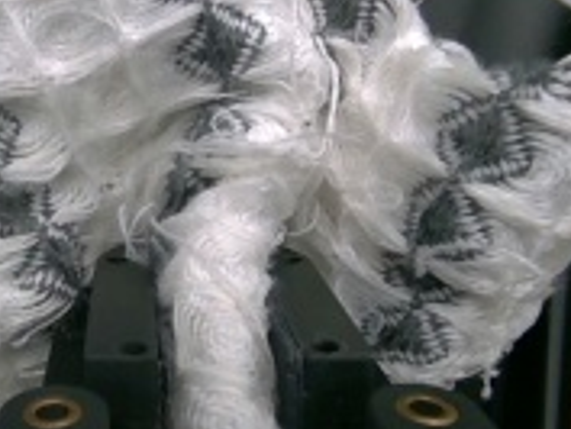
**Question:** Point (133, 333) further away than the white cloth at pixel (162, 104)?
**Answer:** No

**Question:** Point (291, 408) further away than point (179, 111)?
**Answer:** No

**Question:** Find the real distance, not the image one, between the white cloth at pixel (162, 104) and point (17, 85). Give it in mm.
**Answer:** About 21 millimetres

